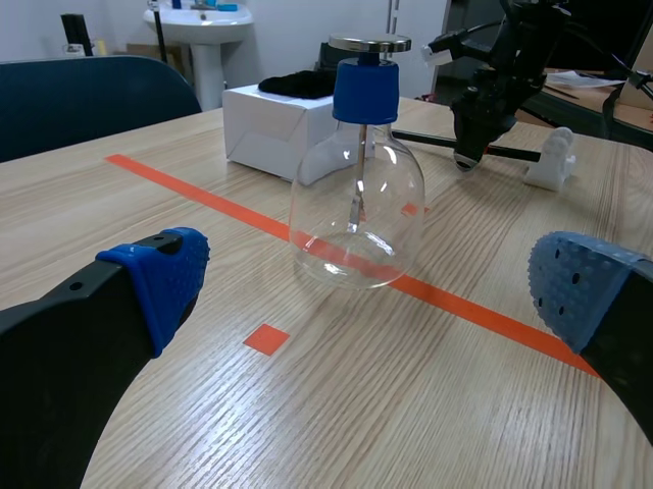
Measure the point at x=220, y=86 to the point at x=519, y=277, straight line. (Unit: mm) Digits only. 2345
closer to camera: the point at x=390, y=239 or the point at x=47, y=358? point at x=47, y=358
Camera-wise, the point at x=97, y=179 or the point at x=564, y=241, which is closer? point at x=564, y=241
